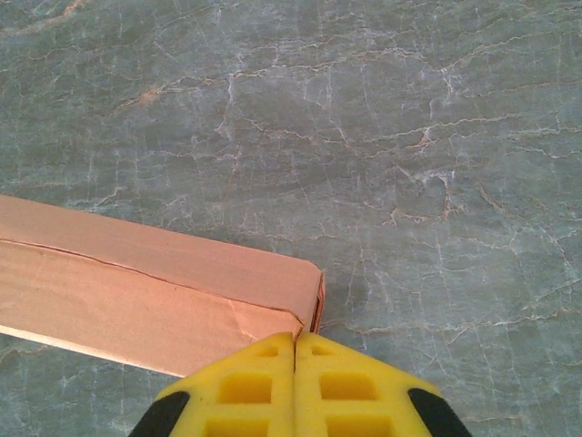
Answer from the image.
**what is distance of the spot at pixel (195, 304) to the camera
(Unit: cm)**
That's 10.7 centimetres.

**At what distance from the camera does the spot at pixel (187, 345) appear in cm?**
It's about 10.7 centimetres away.

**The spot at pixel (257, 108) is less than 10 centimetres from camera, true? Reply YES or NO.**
NO.

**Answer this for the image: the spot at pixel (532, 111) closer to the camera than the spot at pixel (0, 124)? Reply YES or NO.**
YES.

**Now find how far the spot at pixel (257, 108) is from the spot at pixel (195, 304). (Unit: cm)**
17.1 centimetres or so.

